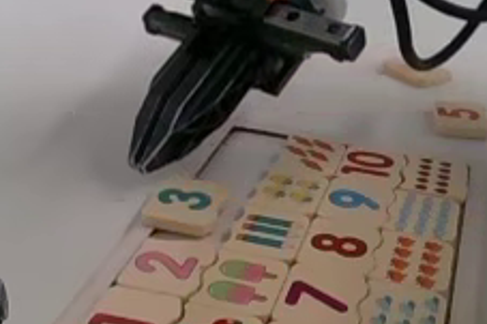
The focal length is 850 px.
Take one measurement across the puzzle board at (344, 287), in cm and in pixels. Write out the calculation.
Physical size ≈ 13.1 cm
Opposite edges: (129, 231), (476, 322)
Apparent size = sqrt((476 - 129)^2 + (322 - 231)^2) = 359 px
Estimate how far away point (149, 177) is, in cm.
37.1
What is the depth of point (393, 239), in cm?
32.6
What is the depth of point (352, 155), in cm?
38.9
